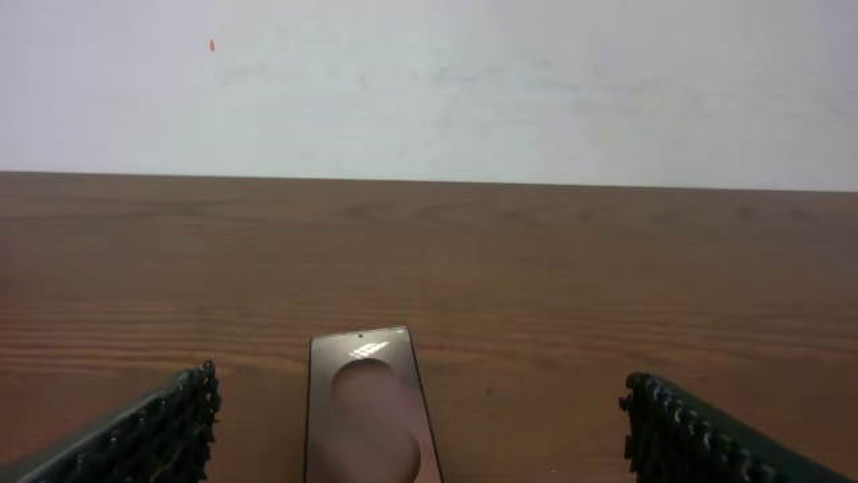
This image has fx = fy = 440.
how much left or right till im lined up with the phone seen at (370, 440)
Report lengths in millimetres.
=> 36 mm left
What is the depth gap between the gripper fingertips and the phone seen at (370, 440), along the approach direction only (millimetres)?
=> 110 mm
